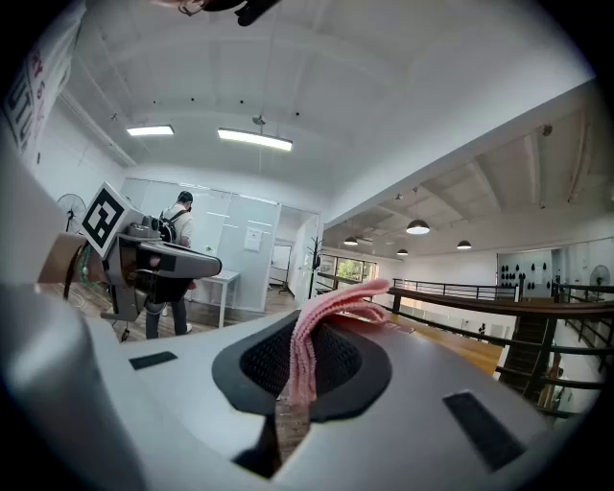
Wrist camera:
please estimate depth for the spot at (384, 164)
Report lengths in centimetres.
Somewhere near 157.9 cm.
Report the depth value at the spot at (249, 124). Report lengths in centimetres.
Depth: 208.5 cm.
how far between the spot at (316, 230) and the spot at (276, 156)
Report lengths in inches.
Close to 72.7 in.
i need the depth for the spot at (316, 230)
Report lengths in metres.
3.135 m, roughly.
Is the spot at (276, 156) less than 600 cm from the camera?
Yes
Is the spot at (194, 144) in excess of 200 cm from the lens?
Yes
